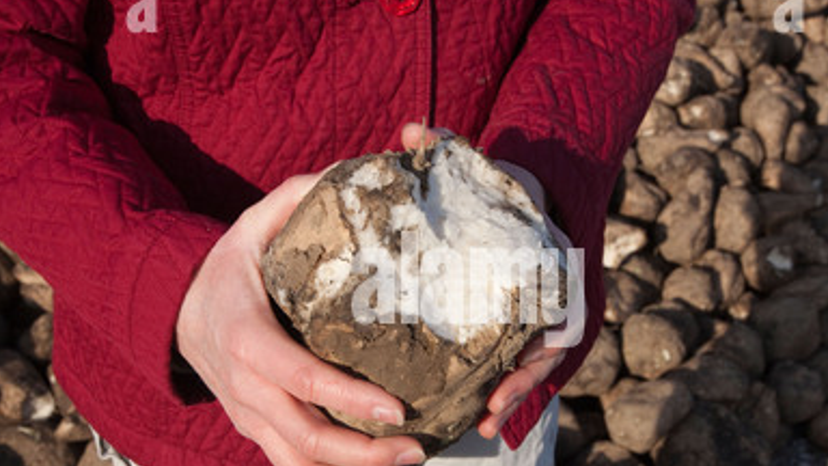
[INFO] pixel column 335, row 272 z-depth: 78.4 cm.
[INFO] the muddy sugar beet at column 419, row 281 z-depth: 78.5 cm.
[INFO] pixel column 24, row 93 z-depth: 78.2 cm.
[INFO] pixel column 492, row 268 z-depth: 78.6 cm.
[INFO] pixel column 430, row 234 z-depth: 78.8 cm.
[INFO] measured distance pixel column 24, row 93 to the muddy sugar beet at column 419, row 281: 25.4 cm.
